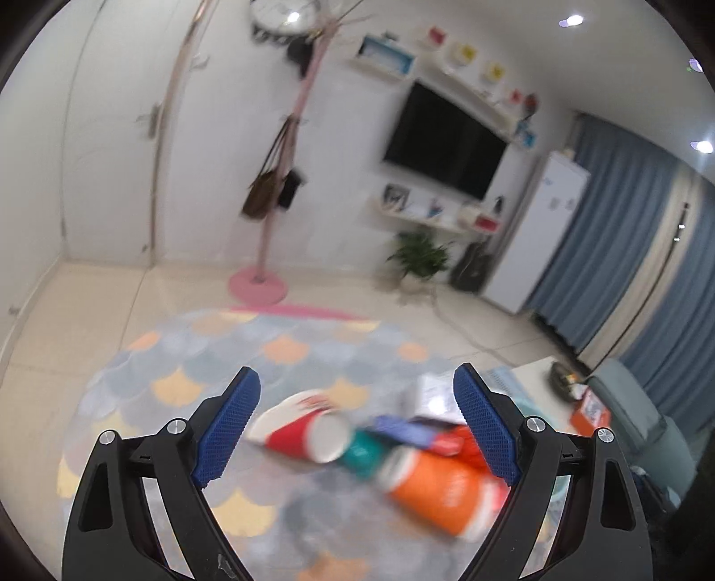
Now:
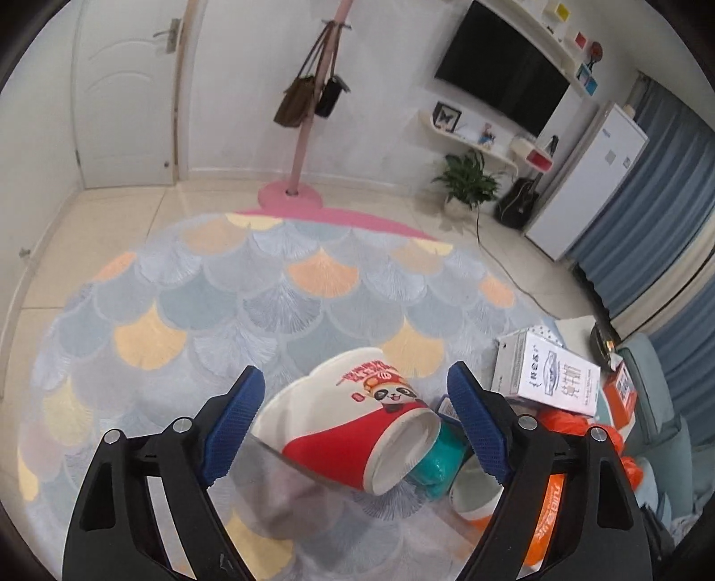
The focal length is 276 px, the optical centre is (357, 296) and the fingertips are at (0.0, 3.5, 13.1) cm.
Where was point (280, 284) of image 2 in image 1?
[260, 356]
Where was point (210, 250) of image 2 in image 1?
[213, 334]
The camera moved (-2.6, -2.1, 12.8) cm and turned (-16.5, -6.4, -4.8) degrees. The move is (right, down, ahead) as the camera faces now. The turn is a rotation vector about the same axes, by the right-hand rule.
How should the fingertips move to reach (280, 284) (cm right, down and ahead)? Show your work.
Same point in image 1: (260, 356)
Lens distortion: too large to triangulate
Depth ~ 20.8 cm
Right of the camera ~ -6.0 cm
Down from the camera ~ -0.9 cm
Offset = (right, down, depth) - fingertips = (-6.0, -0.9, 20.8) - (0.0, 3.5, 13.1) = (-6.0, -4.4, 7.7) cm
Would closing now pinch that exact spot? no
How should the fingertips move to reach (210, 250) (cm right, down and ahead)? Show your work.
Same point in image 1: (213, 334)
Lens distortion: too large to triangulate
Depth ~ 20.4 cm
Right of the camera ~ -12.3 cm
Down from the camera ~ -3.9 cm
Offset = (right, down, depth) - fingertips = (-12.3, -3.9, 20.4) - (0.0, 3.5, 13.1) = (-12.3, -7.4, 7.3) cm
Would closing now pinch that exact spot? no
